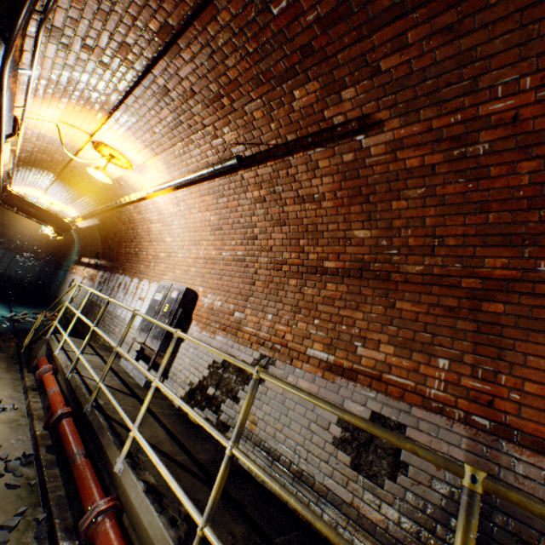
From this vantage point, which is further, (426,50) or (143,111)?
(143,111)

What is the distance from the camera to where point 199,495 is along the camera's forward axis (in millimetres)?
2424

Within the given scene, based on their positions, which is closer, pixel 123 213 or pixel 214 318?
pixel 214 318

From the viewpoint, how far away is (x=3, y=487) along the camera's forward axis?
2996 mm

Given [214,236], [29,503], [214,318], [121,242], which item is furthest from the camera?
[121,242]

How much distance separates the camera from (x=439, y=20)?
1864mm

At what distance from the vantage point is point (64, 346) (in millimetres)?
5520

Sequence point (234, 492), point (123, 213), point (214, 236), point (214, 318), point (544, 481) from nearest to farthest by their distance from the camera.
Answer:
1. point (544, 481)
2. point (234, 492)
3. point (214, 318)
4. point (214, 236)
5. point (123, 213)

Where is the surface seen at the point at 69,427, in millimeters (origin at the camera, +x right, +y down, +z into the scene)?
(-2693, 2061, 3613)

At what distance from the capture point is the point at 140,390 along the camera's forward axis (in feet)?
15.0

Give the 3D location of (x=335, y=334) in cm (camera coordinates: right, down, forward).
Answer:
(74, 72, 319)

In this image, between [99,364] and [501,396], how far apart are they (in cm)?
600

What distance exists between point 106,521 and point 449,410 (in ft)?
10.2

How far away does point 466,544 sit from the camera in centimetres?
99

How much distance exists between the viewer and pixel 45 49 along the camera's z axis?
3016mm

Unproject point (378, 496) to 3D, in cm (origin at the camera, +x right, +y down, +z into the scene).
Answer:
(91, 193, 234)

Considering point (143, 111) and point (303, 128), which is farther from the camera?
point (143, 111)

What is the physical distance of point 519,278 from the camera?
2.17 meters

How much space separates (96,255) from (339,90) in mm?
11864

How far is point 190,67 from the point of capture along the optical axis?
2.83m

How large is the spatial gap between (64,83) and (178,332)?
3.75m

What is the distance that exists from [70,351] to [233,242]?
3903mm

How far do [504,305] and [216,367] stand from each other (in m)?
3.66
